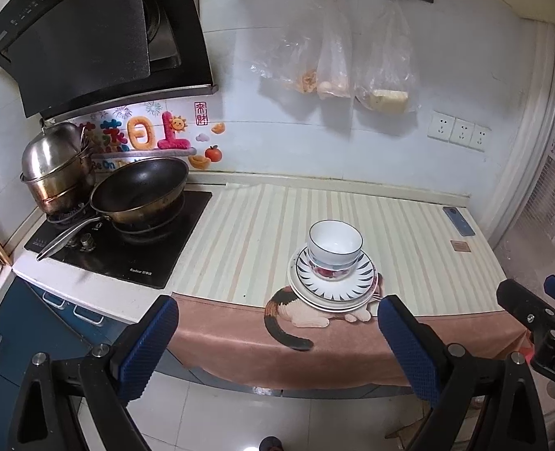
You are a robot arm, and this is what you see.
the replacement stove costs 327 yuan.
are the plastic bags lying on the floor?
no, they're hanging on the wall
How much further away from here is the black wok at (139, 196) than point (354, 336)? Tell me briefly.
Around 23.7cm deeper.
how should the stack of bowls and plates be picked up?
lift the top bowl by its rim first, then take the rest one at a time so nothing slips.
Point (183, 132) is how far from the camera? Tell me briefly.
That's 76.8cm.
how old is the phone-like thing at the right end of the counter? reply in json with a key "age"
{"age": "can't tell from the photo"}
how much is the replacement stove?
327 yuan
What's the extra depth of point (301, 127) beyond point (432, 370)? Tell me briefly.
Around 66.4cm, I think.
